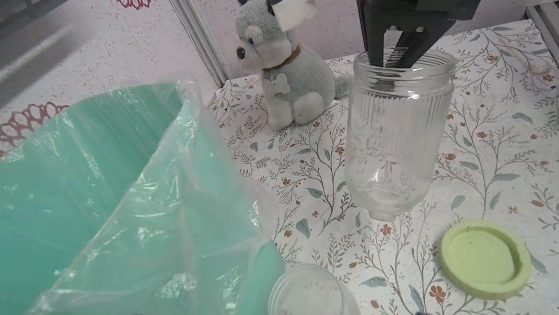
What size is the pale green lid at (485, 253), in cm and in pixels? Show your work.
Actual span ≈ 8.2 cm
Edge pixels: (485, 221), (485, 299)
Span in the image = 299 − 221 = 78 px
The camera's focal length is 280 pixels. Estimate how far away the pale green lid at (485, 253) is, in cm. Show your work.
Depth = focal length × actual span / span in the image = 280 × 8.2 / 78 = 29.4 cm
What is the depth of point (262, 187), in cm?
49.6
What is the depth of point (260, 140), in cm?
58.6
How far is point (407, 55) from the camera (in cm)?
22.9
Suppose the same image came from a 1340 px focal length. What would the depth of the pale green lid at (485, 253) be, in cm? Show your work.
Depth = focal length × actual span / span in the image = 1340 × 8.2 / 78 = 140.9 cm
